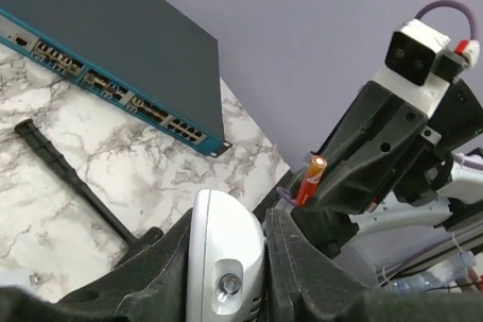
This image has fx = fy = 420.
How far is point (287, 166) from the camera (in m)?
0.879
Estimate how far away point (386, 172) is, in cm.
34.2
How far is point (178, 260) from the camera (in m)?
0.098
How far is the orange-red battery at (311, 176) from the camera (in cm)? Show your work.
Physical size: about 4.0 cm
Opposite edges: (297, 206), (321, 157)
Size in the image = sqrt((321 - 297)^2 + (206 - 157)^2) = 55 px
Distance = focal length * physical size / size in the image = 420 * 4.0 / 55 = 30.5 cm
